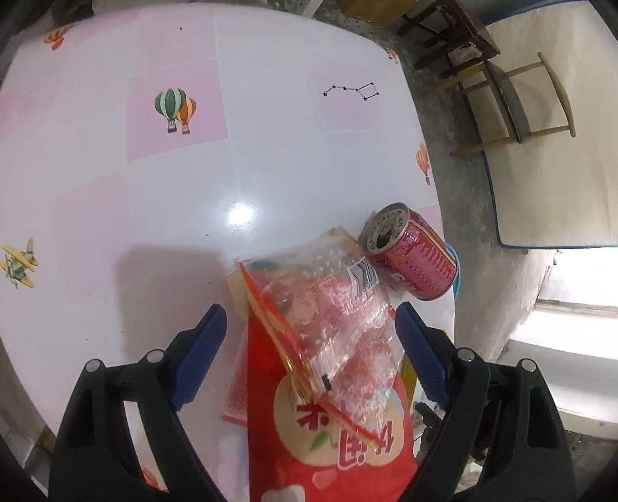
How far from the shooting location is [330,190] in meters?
0.250

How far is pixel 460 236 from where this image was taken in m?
1.061

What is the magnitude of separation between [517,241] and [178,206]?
5.579 feet

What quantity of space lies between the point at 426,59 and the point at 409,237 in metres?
1.278

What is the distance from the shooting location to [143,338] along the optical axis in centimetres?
18.1

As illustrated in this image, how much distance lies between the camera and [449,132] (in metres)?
1.029

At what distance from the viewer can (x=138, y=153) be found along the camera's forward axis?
6.86 inches

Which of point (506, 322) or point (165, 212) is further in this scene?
point (506, 322)

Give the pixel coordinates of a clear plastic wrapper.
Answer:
[326,304]

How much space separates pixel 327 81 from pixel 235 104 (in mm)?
118

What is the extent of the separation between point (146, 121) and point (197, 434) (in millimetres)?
334

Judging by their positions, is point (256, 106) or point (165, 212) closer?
point (165, 212)

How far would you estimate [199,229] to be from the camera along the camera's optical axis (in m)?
0.202

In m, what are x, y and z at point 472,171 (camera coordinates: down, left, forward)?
(-0.448, -0.934, 1.118)

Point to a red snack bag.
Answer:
[331,440]

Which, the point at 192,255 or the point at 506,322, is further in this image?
the point at 506,322

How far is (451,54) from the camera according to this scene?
3.310 feet

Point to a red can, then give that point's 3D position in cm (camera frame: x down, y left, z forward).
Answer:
(411, 255), at (0.4, -9.1, 20.6)

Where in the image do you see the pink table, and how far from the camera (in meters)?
[152,188], 0.183 meters

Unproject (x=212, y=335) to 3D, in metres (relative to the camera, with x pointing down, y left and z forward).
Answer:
(0.038, 0.044, 0.101)

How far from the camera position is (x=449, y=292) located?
0.332m
